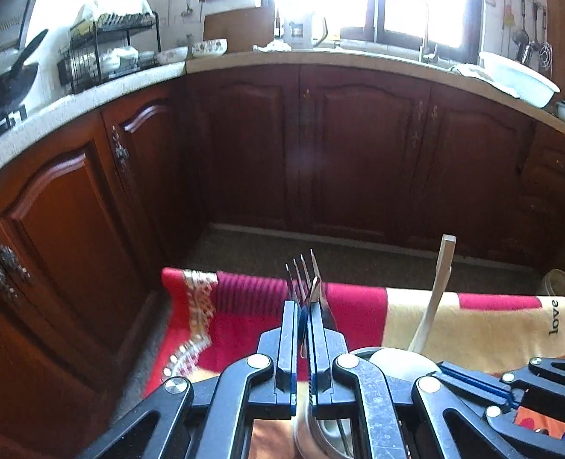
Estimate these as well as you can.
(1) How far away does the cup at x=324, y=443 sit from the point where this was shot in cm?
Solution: 11.2 cm
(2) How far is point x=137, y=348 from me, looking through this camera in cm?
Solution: 70.5 cm
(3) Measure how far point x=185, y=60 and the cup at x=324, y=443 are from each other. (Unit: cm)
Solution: 133.8 cm
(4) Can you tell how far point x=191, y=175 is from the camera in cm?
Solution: 99.2 cm
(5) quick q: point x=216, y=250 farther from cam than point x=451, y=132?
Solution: Yes
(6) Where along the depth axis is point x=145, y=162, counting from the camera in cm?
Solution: 70.8 cm
